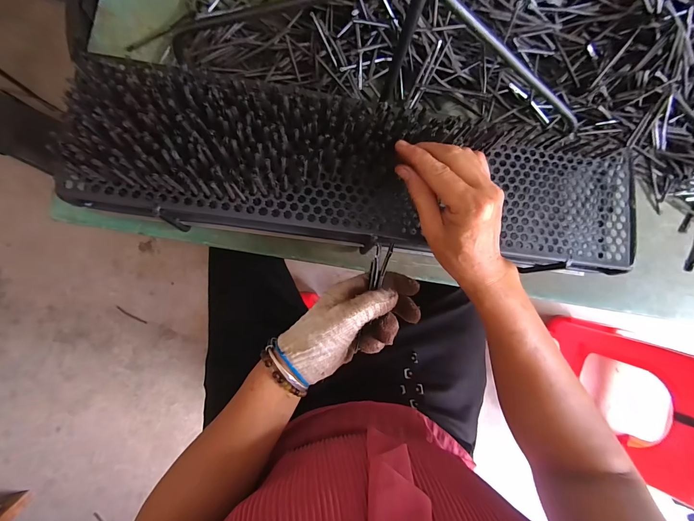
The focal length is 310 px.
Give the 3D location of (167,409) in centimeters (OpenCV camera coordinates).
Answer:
(-54.0, 44.9, 93.4)

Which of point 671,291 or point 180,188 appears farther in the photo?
point 671,291

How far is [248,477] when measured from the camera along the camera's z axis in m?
0.301

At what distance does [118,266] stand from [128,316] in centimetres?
15.4

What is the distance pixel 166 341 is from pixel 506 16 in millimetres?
1050

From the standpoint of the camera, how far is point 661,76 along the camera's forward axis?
39.8 cm

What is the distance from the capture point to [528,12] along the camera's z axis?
36.4 cm

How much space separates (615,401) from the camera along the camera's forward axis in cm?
111.5

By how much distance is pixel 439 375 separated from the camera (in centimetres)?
42.7

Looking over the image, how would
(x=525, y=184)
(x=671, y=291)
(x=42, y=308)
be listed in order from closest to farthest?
1. (x=525, y=184)
2. (x=671, y=291)
3. (x=42, y=308)

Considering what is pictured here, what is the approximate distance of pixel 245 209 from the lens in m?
0.303

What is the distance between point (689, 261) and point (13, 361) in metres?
1.569

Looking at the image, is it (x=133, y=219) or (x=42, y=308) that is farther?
(x=42, y=308)

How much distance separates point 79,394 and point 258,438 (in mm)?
950

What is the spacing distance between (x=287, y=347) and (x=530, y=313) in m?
0.220

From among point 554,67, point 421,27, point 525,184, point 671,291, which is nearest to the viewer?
point 525,184

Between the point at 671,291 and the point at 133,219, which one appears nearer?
the point at 133,219

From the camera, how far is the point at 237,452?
289 millimetres

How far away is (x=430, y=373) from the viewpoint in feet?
1.405

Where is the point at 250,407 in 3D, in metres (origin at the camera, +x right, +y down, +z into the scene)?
(-0.088, 0.134, 0.283)

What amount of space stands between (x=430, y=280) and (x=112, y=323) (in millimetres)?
976

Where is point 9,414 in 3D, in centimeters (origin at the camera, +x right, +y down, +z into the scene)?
(-99.0, 45.2, 91.0)

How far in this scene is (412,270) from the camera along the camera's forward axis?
40.7 cm
